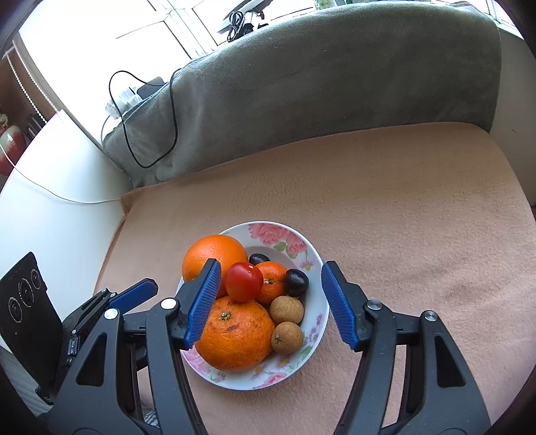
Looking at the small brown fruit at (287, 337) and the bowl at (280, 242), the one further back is the bowl.
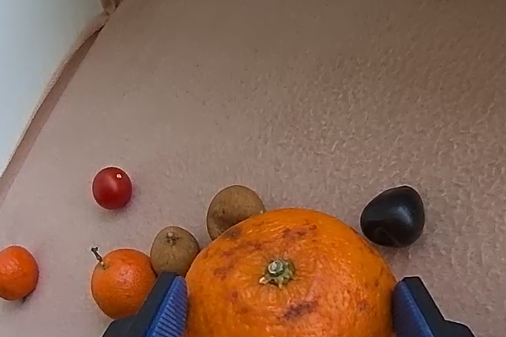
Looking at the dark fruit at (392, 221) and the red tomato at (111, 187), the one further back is the red tomato.
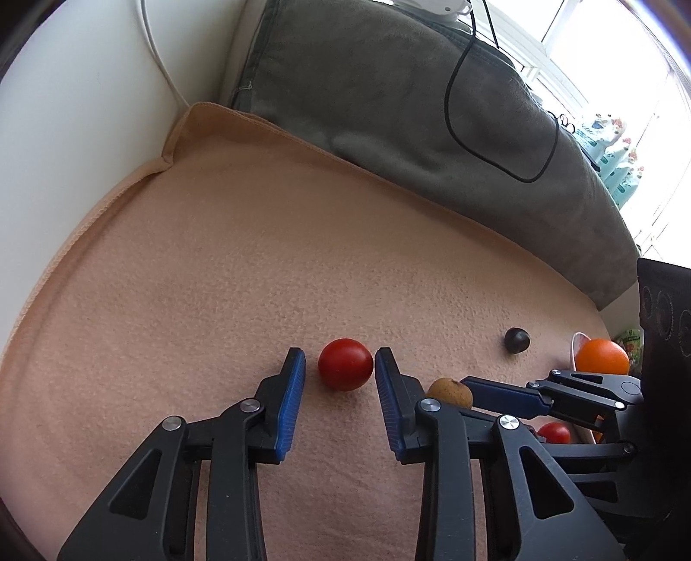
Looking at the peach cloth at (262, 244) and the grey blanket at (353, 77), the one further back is the grey blanket.
